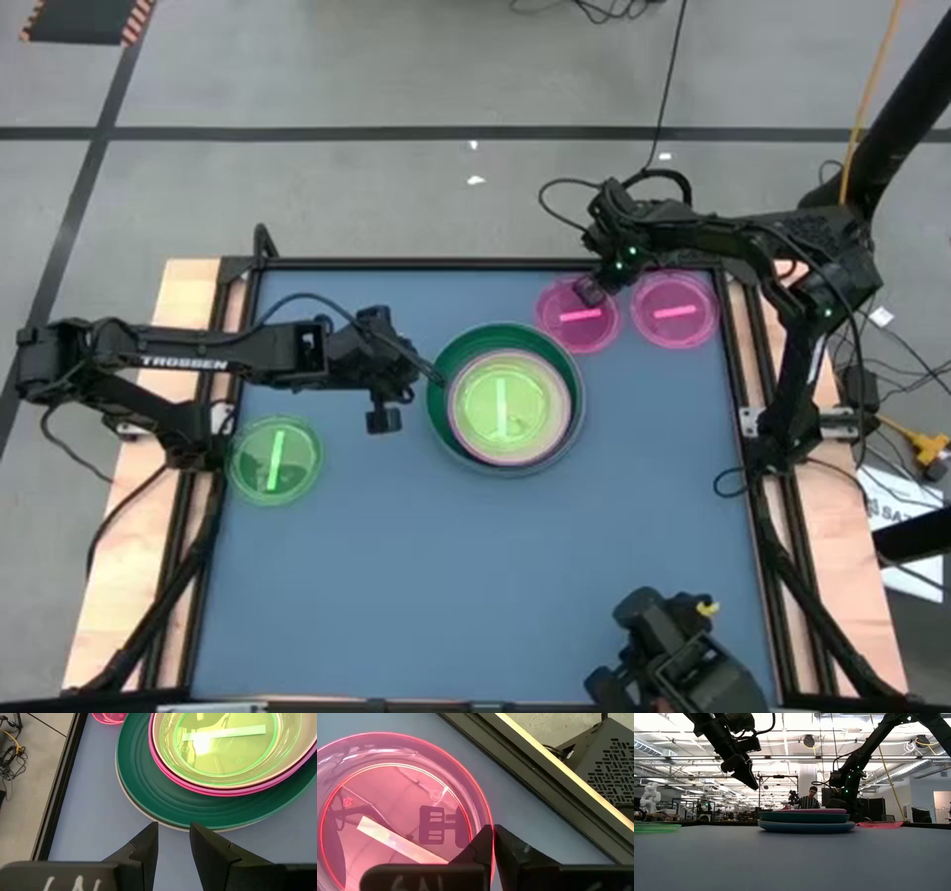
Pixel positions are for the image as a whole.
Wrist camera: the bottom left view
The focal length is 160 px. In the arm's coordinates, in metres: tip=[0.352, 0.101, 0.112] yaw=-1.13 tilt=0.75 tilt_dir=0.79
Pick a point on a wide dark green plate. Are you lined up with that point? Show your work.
Wide dark green plate: at (148, 787)
Where the gripper would land if it went straight down: (194, 845)
Gap right in the picture ≈ -0.055 m
Gap up in the picture ≈ 0.079 m
Picture right, in the arm's axes = (cos(yaw), sin(yaw)) = (cos(-1.13), sin(-1.13)) = (0.427, -0.904)
Picture up, in the arm's axes = (-sin(yaw), cos(yaw)) = (0.904, 0.427)
Move = gap right × picture right + gap up × picture up = -0.055 × (0.427, -0.904) + 0.079 × (0.904, 0.427) = (0.048, 0.083) m
Goal = tip + move = (0.352, 0.101) + (0.048, 0.083) = (0.400, 0.184) m
Distance to move = √(0.048² + 0.083²) = 0.096 m
Lined up (within 0.02 m)? 0.096 ≥ 0.02, so no
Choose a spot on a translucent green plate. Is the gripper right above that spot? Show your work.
Translucent green plate: at (223, 743)
Where the gripper would land if it went straight down: (194, 845)
Gap right in the picture ≈ 0.051 m
Gap up in the picture ≈ 0.119 m
Picture right, in the arm's axes = (cos(yaw), sin(yaw)) = (cos(-1.13), sin(-1.13)) = (0.427, -0.904)
Picture up, in the arm's axes = (-sin(yaw), cos(yaw)) = (0.904, 0.427)
Move = gap right × picture right + gap up × picture up = 0.051 × (0.427, -0.904) + 0.119 × (0.904, 0.427) = (0.129, 0.005) m
Goal = tip + move = (0.352, 0.101) + (0.129, 0.005) = (0.481, 0.106) m
Distance to move = √(0.129² + 0.005²) = 0.129 m
Lined up (within 0.02 m)? 0.129 ≥ 0.02, so no
